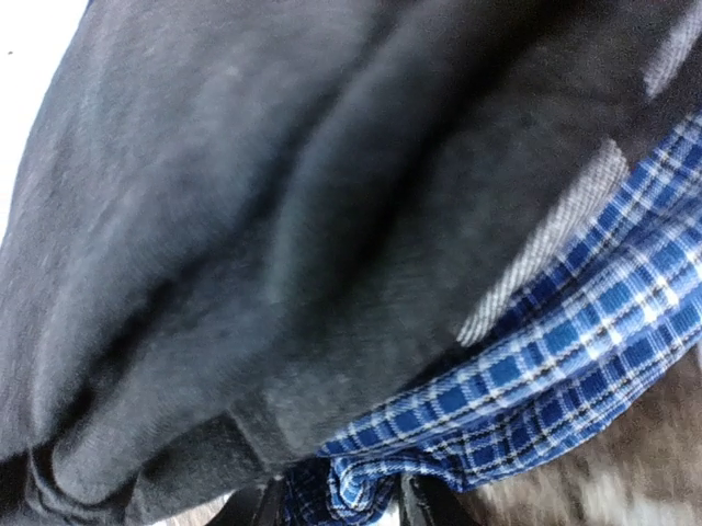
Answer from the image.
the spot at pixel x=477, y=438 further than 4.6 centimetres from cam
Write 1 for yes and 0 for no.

1

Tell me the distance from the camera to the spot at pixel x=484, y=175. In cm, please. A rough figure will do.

~7 centimetres.

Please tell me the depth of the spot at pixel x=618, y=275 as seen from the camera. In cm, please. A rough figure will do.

~5 centimetres.

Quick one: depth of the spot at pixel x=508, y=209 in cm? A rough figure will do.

~6 centimetres.

